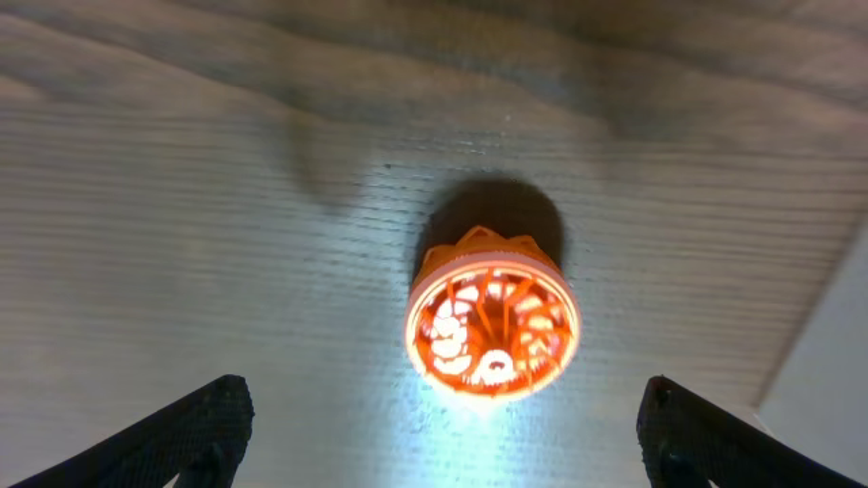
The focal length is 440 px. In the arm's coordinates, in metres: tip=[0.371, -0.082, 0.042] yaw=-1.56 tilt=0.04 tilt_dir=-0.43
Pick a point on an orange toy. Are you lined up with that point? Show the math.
Orange toy: pixel (492, 323)
Going straight down, the gripper lands at: (431, 320)
Offset right in the picture ~ 0.017 m
Offset up in the picture ~ 0.001 m
Picture right, in the arm's axes = (cos(yaw), sin(yaw)) = (cos(-1.56), sin(-1.56)) = (0.011, -1.000)
Picture up, in the arm's axes = (-sin(yaw), cos(yaw)) = (1.000, 0.011)
Move = offset right * picture right + offset up * picture up = 0.017 * (0.011, -1.000) + 0.001 * (1.000, 0.011) = (0.001, -0.017) m
New position = tip + move = (0.371, -0.082) + (0.001, -0.017) = (0.372, -0.099) m
Distance to move = sqrt(0.001**2 + (-0.017)**2) = 0.017 m
Lined up (within 0.02 m)? 0.017 < 0.02, so yes
